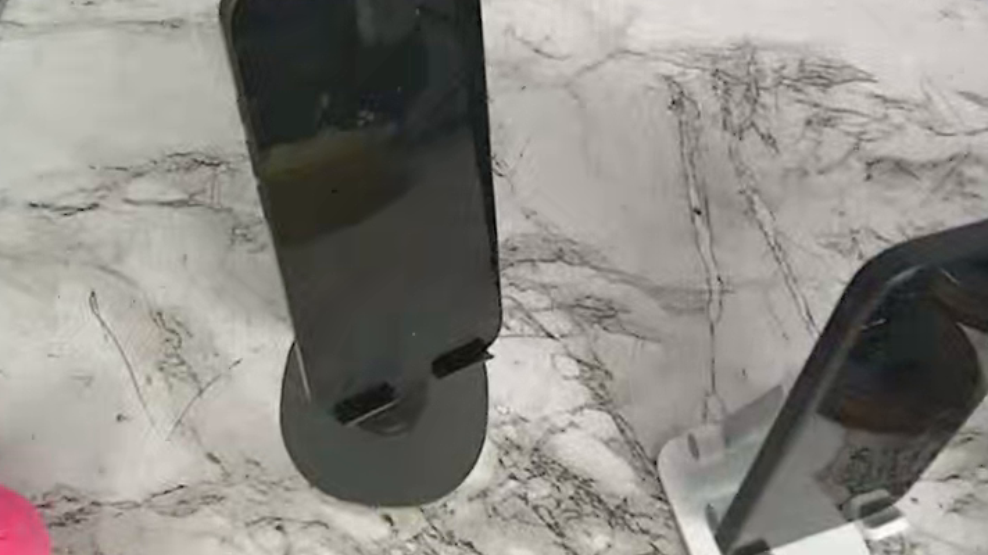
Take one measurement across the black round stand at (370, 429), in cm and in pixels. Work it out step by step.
True span ≈ 7.9 cm
Edges: (281, 424), (483, 437)
Span in the image = √((483 - 281)² + (437 - 424)²) = 202 px
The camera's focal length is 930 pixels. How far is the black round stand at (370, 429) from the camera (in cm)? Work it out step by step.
Depth = focal length · true span / span in the image = 930 · 7.9 / 202 = 36.4 cm
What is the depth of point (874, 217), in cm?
42.9
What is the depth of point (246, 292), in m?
0.393
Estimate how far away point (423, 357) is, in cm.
31.5
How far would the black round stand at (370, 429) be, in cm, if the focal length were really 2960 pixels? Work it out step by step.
Depth = focal length · true span / span in the image = 2960 · 7.9 / 202 = 115.8 cm
